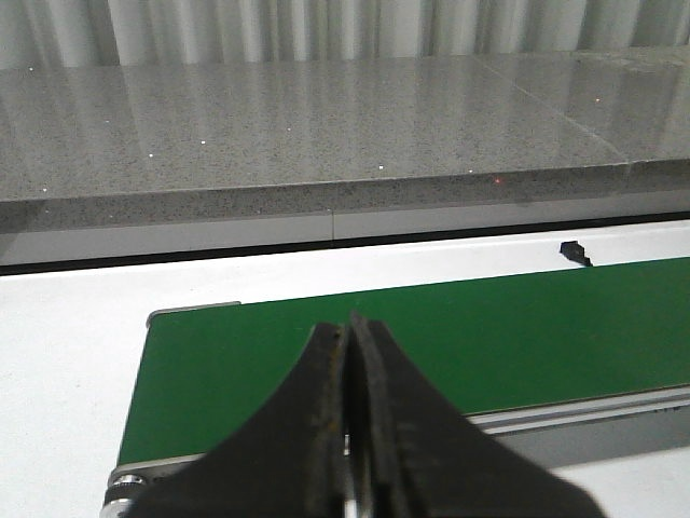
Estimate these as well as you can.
<question>Point (333, 413) or point (28, 193), which one's closer?</question>
<answer>Point (333, 413)</answer>
<question>For this image, determine the depth of point (486, 182). Round it.</question>
<answer>65 centimetres</answer>
<question>What's the distance to point (27, 62) from the camera position? Round it.</question>
<answer>111 centimetres</answer>
<question>Find the depth of point (19, 77). Round it.</question>
<answer>105 centimetres</answer>
<question>If I'm looking through this camera, how far away is point (637, 205)? Round it.</question>
<answer>72 centimetres</answer>
<question>depth from camera for point (78, 195)
Round it.</question>
<answer>60 centimetres</answer>
